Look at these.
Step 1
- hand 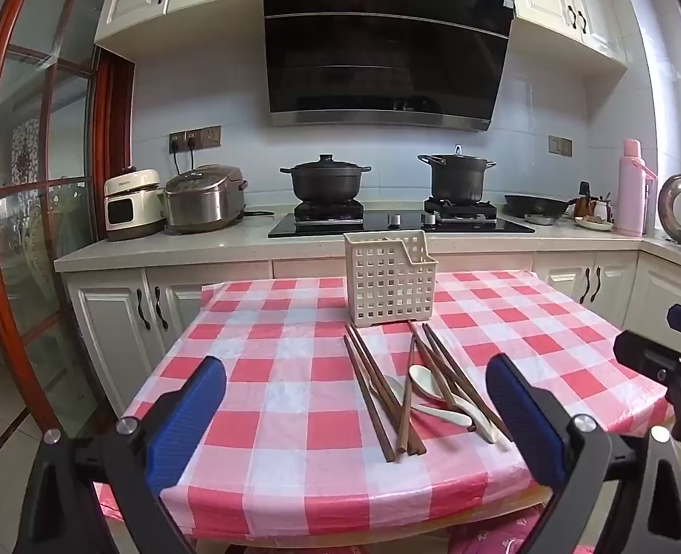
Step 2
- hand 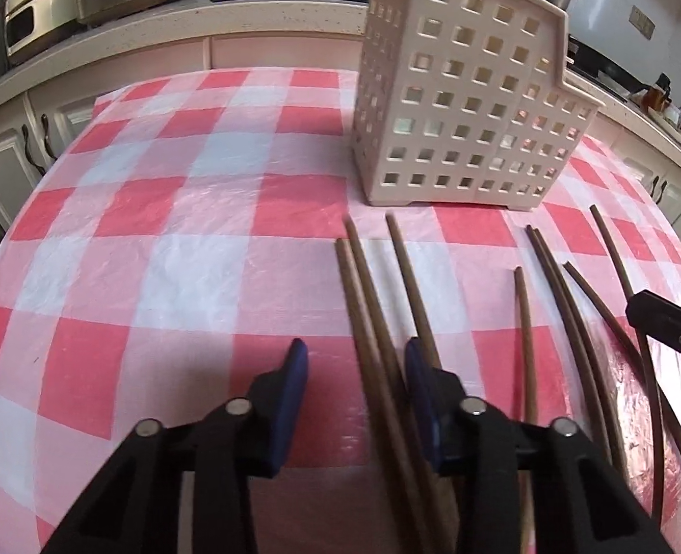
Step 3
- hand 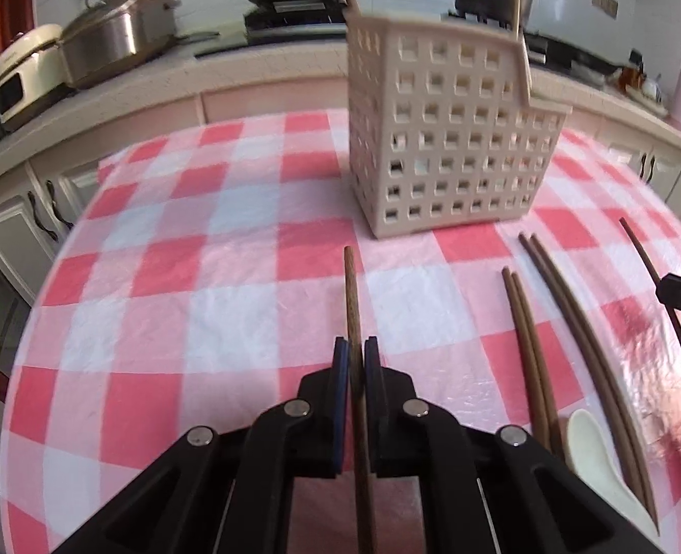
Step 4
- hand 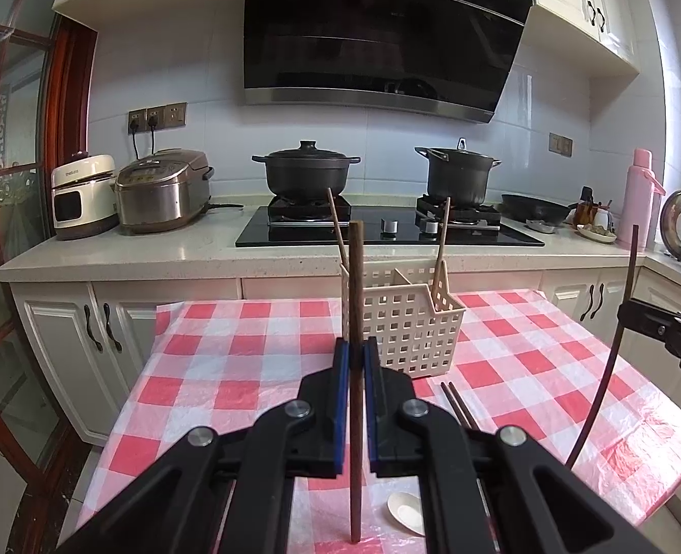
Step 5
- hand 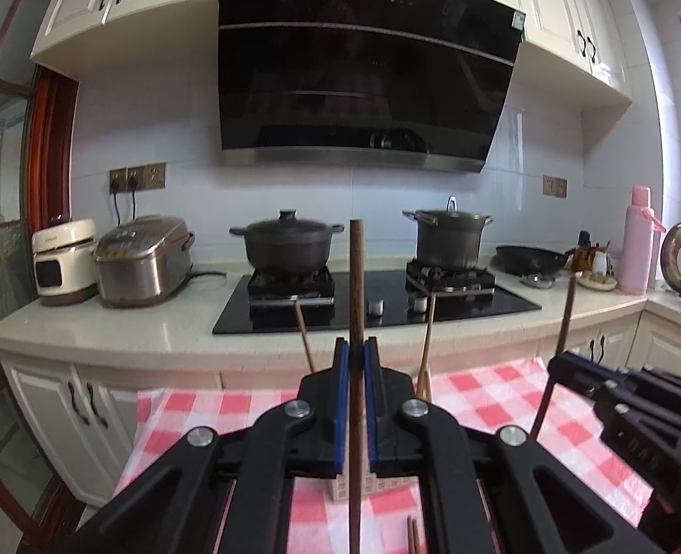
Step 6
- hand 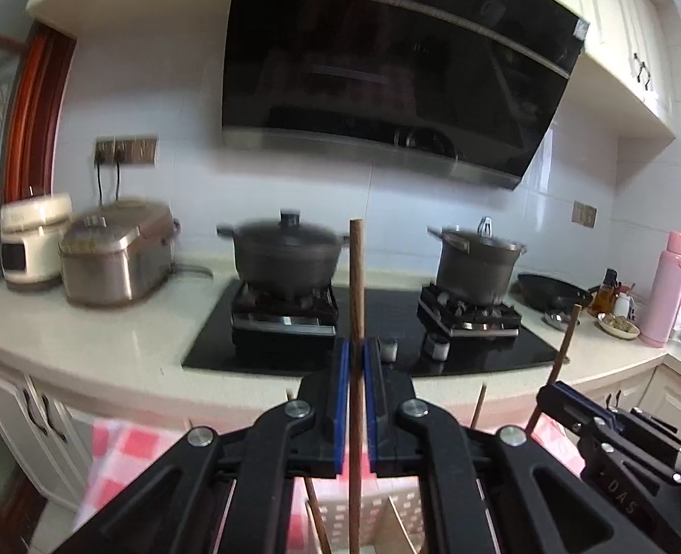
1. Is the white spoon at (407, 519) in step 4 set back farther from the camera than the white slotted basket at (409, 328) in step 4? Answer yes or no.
no
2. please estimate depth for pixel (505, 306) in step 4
0.614 meters
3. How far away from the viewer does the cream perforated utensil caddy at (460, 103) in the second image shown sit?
0.135 meters
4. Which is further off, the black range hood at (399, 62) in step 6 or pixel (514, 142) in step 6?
pixel (514, 142) in step 6
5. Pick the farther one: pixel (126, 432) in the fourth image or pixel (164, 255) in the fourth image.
pixel (164, 255) in the fourth image
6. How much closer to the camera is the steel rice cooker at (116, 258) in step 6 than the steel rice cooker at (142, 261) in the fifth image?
0.143 meters
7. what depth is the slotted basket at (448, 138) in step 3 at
0.166 meters
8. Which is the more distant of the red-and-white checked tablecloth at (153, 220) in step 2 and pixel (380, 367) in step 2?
the red-and-white checked tablecloth at (153, 220) in step 2
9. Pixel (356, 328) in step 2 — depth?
0.143 meters
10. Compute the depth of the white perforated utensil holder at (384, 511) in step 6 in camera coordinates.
0.234 meters
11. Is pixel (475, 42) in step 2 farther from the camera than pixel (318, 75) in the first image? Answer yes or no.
no
